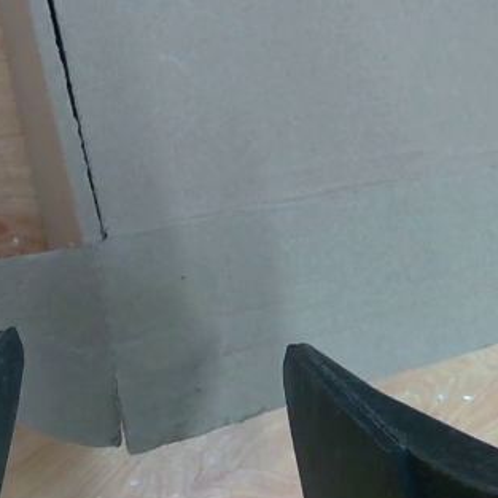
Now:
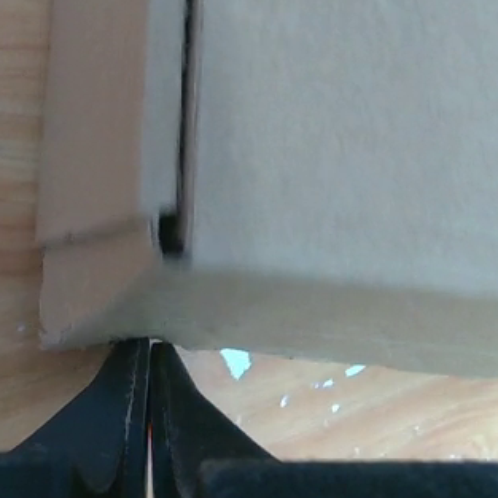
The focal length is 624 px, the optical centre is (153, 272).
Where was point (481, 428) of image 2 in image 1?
[431, 370]
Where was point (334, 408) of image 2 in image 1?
hidden
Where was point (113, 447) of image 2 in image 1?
on the gripper
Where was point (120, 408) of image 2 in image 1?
on the gripper
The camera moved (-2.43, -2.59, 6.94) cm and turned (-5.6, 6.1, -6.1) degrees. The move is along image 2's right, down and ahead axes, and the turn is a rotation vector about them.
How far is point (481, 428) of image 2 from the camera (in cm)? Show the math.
Same point in image 1: (431, 370)
Lens distortion: small
Without the rotation = (431, 370) rotated by (5.6, -6.1, 6.1) degrees = (344, 330)
Disparity in x = 344 − 481 = -137 px
Pixels from centre = 344 − 153 = 191 px
Depth = (focal length × move right − pixels from centre × move ahead) ÷ disparity = (624 × (-2.43) − 191 × 6.94) ÷ (-137) = (-1516.32 − 1325.54) ÷ (-137) = -2841.86 ÷ (-137) = 20.7 cm
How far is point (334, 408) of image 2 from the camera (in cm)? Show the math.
Same point in image 1: hidden, so can't triangulate
Estimated depth ≈ 17.8 cm
